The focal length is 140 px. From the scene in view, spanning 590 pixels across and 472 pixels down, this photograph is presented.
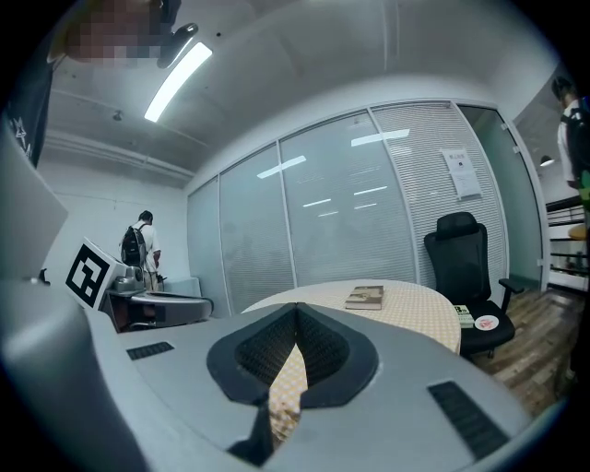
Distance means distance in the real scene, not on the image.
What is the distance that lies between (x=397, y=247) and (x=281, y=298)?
3.164ft

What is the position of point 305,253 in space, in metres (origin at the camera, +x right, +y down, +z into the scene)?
(0.084, 0.165, 1.291)

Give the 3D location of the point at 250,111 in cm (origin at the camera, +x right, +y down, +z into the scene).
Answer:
(-71.7, -193.0, 168.2)

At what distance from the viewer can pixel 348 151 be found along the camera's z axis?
1.149 meters

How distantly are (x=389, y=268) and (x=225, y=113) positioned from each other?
3146 mm

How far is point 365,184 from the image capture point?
3.579 feet

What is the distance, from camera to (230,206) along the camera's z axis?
1713mm

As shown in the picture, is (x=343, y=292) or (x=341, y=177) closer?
(x=343, y=292)

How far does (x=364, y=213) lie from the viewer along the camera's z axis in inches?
42.97

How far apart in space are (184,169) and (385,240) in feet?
10.527

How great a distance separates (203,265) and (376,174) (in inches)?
100.63

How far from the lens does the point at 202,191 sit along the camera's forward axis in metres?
2.061

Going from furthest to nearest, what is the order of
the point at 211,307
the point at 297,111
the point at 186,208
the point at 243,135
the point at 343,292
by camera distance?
1. the point at 186,208
2. the point at 243,135
3. the point at 297,111
4. the point at 343,292
5. the point at 211,307

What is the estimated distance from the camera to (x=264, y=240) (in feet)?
4.839

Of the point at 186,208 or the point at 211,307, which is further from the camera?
the point at 186,208

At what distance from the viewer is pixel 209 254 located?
1.875 m

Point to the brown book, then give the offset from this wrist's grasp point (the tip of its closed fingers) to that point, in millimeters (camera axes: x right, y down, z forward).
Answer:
[365, 297], offset (328, 236, 475)

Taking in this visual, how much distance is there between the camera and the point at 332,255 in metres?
1.190
